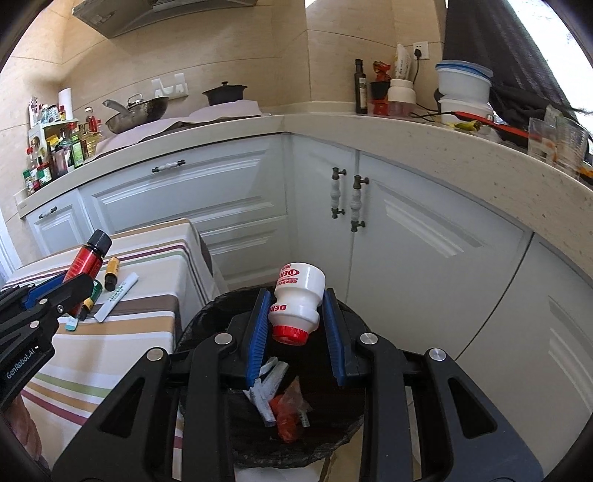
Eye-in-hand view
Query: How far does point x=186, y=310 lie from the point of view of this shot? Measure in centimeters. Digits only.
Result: 28.5
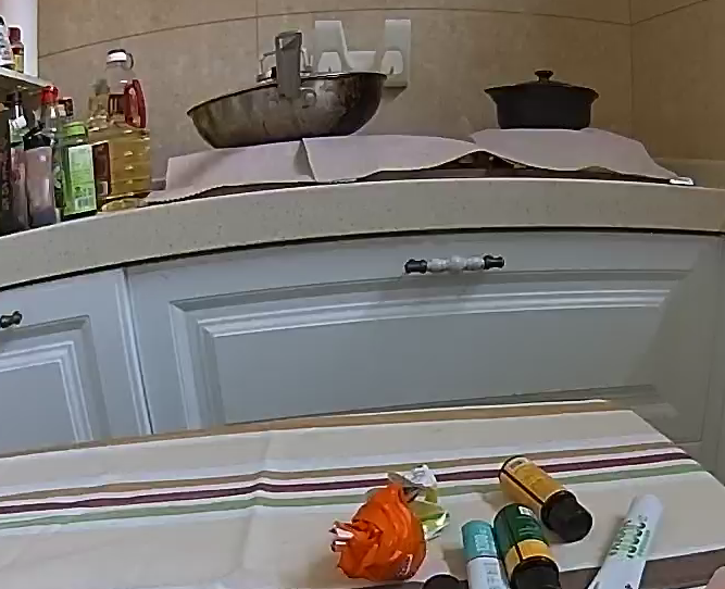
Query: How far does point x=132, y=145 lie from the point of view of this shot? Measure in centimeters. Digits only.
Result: 106.6
